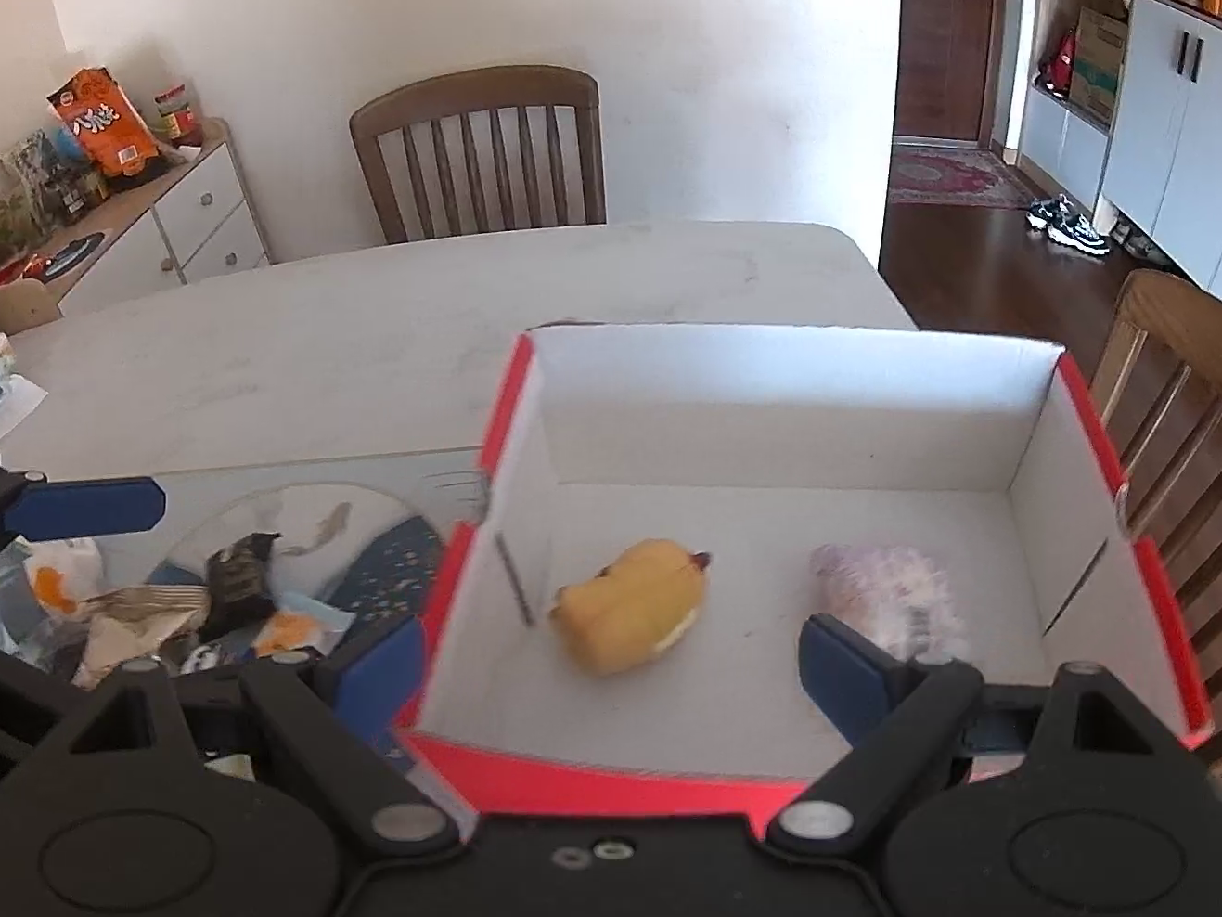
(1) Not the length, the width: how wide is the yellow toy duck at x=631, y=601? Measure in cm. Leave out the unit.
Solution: 5
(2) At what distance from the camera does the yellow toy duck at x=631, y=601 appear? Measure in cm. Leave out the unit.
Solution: 30
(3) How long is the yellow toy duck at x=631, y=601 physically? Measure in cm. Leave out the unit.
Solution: 8
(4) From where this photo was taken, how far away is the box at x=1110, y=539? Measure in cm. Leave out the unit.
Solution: 24
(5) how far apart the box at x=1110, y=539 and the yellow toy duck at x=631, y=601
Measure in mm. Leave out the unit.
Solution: 216
